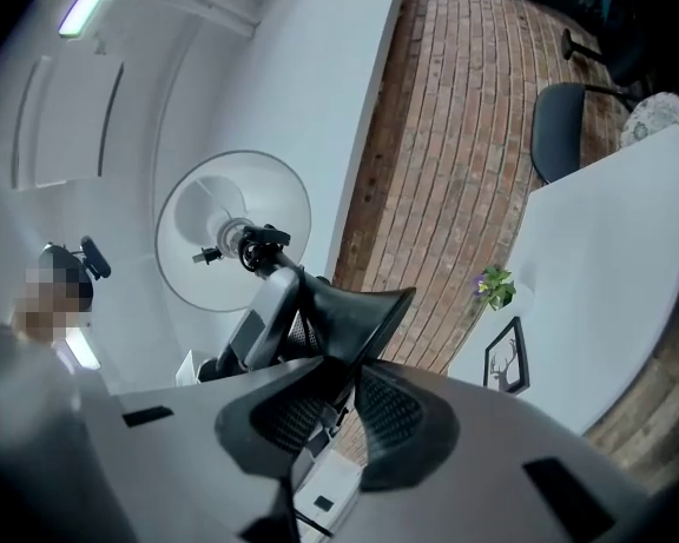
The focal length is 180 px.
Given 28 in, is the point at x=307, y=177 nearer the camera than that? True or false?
False.
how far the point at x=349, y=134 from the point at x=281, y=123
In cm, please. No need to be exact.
It comes to 79 cm.
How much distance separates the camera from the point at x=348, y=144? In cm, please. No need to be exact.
131 cm, roughly.
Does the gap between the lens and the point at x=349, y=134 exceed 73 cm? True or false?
True.
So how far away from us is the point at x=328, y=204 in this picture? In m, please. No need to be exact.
Somewhere near 1.55 m.
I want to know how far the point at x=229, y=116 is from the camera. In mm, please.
The depth is 1626 mm.
